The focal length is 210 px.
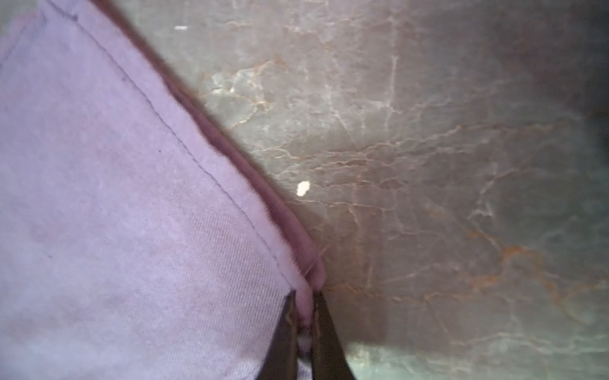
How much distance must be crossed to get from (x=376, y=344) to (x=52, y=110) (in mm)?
186

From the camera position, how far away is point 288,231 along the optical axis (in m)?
0.10

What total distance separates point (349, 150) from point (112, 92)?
11.6cm

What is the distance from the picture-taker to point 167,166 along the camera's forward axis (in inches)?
3.91

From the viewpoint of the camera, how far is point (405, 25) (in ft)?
0.33

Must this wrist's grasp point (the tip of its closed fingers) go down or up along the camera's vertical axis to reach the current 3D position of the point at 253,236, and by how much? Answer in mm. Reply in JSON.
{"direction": "up", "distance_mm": 29}

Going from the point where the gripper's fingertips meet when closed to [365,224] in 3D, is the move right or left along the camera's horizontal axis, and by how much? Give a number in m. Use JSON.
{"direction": "right", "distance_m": 0.030}

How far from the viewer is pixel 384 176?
0.10m

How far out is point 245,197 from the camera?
98mm

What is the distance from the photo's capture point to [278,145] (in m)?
0.10

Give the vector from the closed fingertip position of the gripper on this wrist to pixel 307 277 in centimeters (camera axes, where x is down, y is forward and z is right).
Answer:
(-1.1, 0.3, 0.3)

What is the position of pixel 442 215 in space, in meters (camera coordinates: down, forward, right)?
(0.013, 0.098, 0.065)

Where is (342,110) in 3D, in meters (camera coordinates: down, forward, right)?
(-0.034, 0.103, 0.020)

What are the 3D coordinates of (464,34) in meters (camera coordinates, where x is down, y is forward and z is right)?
(-0.065, 0.098, 0.076)

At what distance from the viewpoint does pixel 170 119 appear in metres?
0.10

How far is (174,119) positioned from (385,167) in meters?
0.10

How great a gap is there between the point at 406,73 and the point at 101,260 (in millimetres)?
164

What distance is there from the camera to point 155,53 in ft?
0.36

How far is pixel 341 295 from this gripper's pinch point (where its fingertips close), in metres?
0.02

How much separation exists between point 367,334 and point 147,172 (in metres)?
0.12

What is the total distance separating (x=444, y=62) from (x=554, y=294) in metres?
0.11

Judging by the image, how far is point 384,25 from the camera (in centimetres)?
10.1
